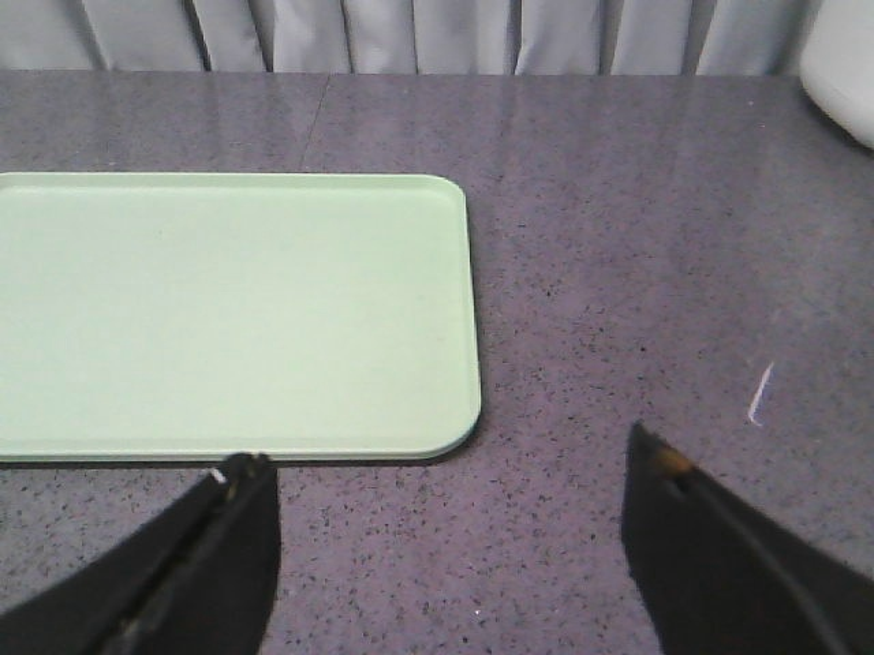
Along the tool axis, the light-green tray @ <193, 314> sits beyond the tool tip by 11.2 inches.
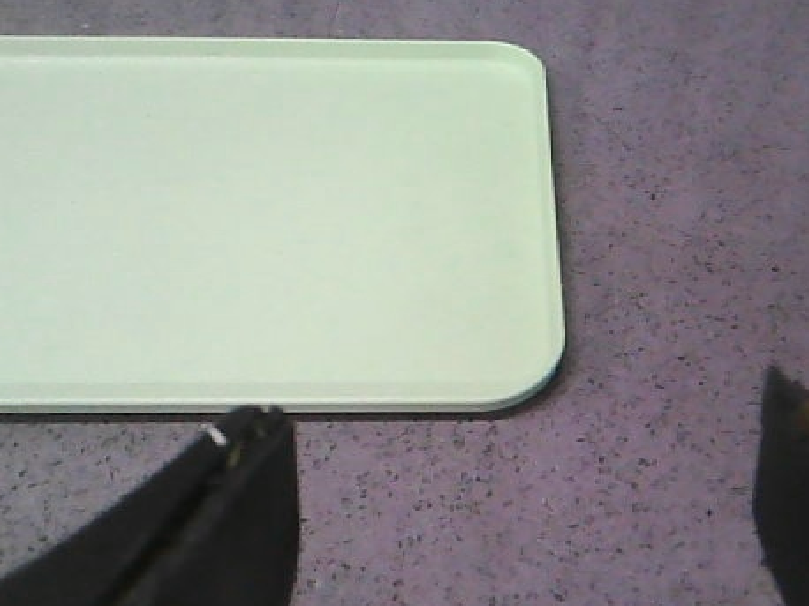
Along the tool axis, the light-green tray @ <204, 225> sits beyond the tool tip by 11.0 inches.
